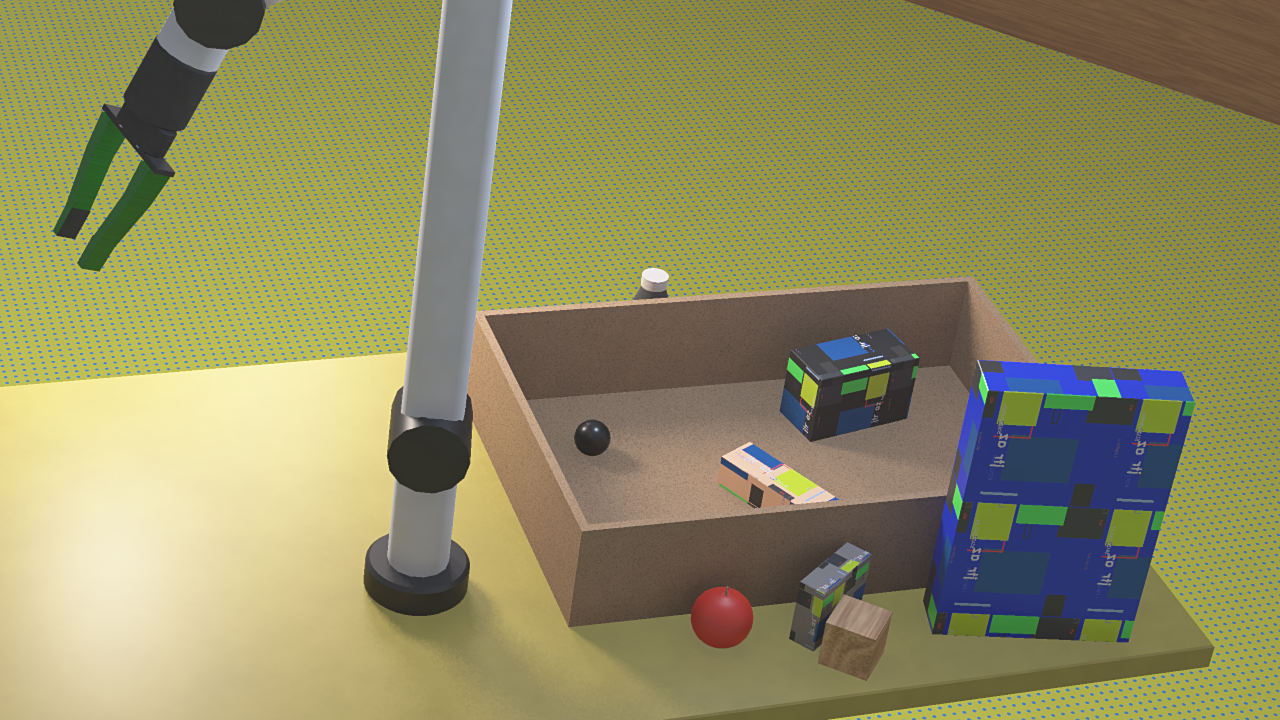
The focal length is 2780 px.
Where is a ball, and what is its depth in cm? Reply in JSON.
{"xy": [592, 437], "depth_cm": 300.1}
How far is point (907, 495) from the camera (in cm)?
283.2
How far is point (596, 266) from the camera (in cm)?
515.7
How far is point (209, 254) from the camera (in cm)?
502.6
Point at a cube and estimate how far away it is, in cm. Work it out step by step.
Position in the image: (855, 637)
Opposite edges: (842, 671), (867, 603)
Apparent size = √((867 − 842)² + (671 − 603)²) = 72 px
Real size ≈ 7.2 cm
Depth = focal length × real size / apparent size = 2780 × 7.2 / 72 = 278.0 cm
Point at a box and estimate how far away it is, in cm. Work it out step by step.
Position in the image: (1056, 500)
Opposite edges: (951, 478), (1160, 525)
Apparent size = √((1160 − 951)² + (525 − 478)²) = 214 px
Real size ≈ 21.8 cm
Depth = focal length × real size / apparent size = 2780 × 21.8 / 214 = 283.2 cm
